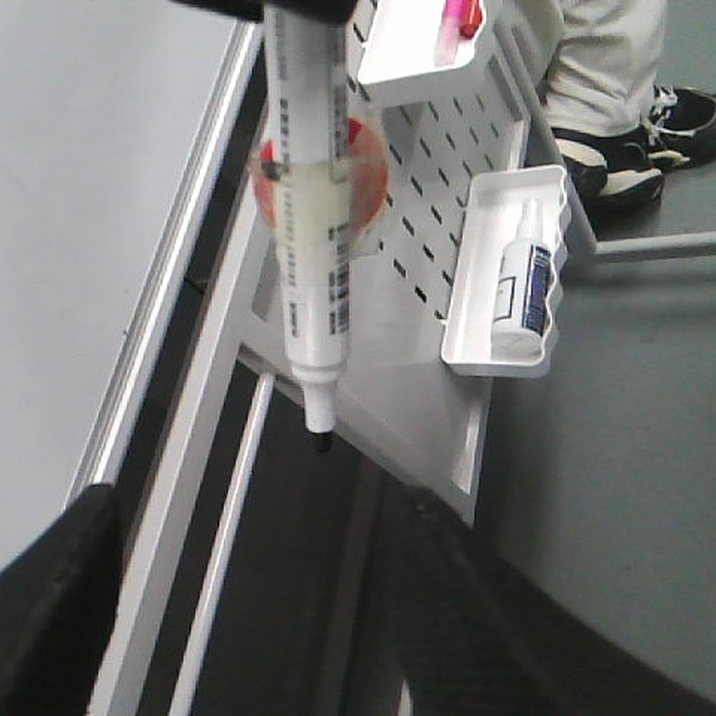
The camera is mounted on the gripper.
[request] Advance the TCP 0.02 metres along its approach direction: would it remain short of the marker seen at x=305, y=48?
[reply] Yes.
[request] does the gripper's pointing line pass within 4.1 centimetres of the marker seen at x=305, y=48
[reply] No.
